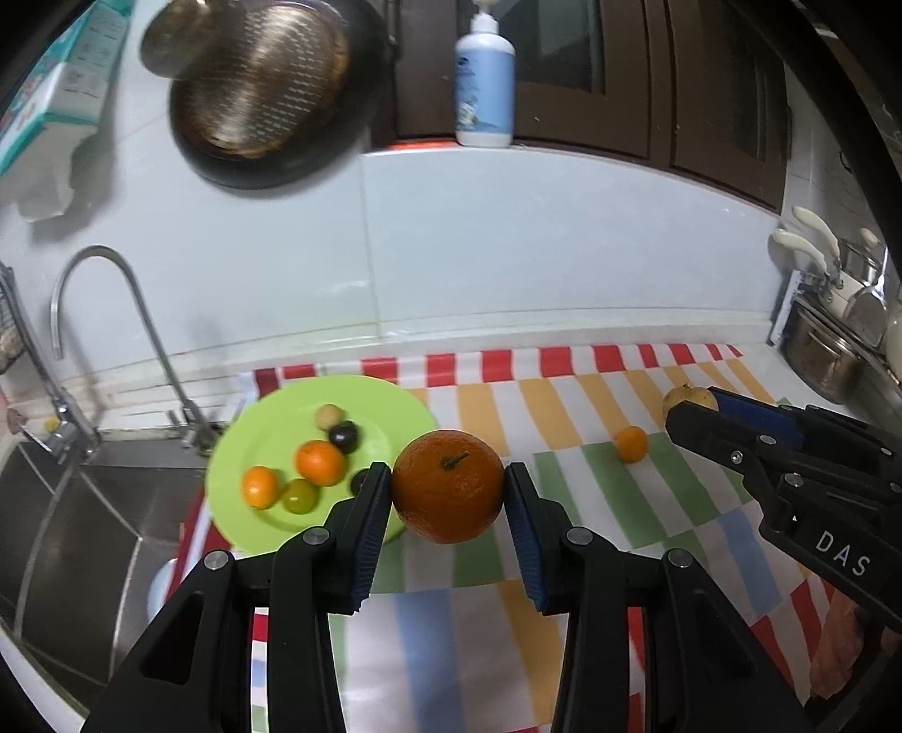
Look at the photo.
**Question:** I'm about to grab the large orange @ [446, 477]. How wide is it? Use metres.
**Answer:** Approximately 0.035 metres.

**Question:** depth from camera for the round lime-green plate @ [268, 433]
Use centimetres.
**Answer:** Somewhere near 31.3 centimetres.

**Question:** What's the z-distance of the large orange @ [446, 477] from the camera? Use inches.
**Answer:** Looks like 4.0 inches.

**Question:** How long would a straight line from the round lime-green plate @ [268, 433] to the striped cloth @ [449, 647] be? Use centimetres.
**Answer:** About 25.7 centimetres apart.

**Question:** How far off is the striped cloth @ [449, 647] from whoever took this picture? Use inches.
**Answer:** The depth is 6.7 inches.

